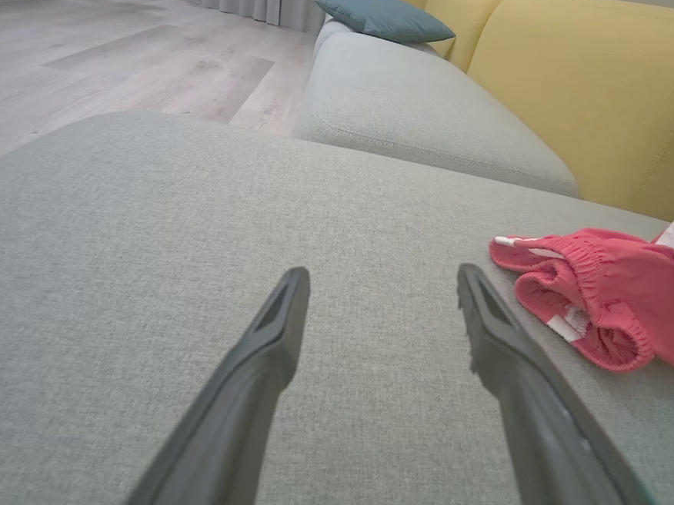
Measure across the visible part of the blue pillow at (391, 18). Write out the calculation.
True size ≈ 65.1 cm
Opposite edges: (316, 0), (454, 34)
Size in the image = √((454 − 316)² + (34 − 0)²) = 142 px
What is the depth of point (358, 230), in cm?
30.2
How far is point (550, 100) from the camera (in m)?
0.960
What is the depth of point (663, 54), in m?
0.661
